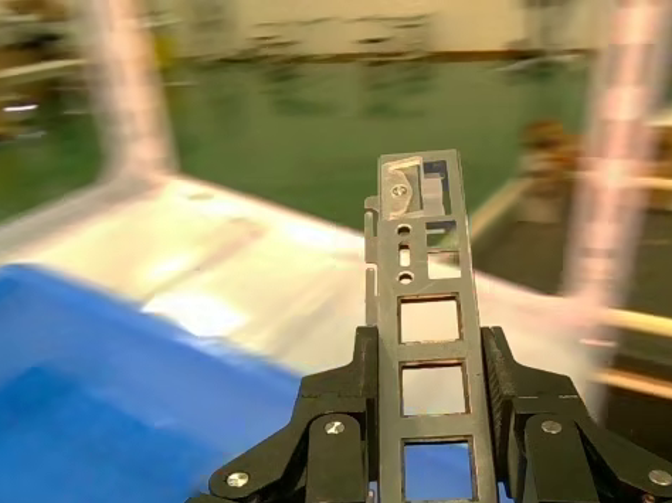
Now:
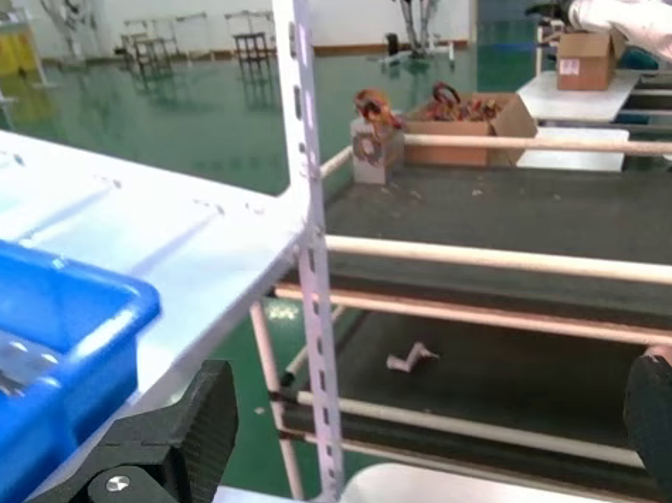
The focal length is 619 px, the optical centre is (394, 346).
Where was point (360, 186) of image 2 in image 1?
[531, 225]
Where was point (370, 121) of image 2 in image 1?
[545, 158]
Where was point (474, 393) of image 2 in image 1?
hidden
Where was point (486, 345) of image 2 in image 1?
[656, 407]
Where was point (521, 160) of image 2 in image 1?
out of view
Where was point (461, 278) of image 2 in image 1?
[663, 350]
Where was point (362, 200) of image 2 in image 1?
[533, 243]
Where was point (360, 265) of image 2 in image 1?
hidden
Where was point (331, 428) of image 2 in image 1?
out of view
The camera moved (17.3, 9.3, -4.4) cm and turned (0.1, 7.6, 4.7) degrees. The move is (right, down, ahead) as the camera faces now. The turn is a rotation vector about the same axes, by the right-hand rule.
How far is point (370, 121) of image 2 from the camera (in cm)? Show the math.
In image 1: (545, 158)
Lens distortion: small
With the camera's turn undone = (545, 158) rotated by (-0.1, -7.6, -4.7) degrees = (445, 155)
Parallax in x = 445 - 370 = 75 px
Pixels from centre = 445 - 394 = 51 px
Depth = (focal length * move right - pixels from centre * move ahead) / parallax = (619 * 17.3 - 51 * (-4.4)) / 75 = (10708.7 - (-224.4)) / 75 = 10933.1 / 75 = 145.8 cm
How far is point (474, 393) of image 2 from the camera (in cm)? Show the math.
In image 1: hidden, so can't triangulate
Estimated depth: about 124.9 cm
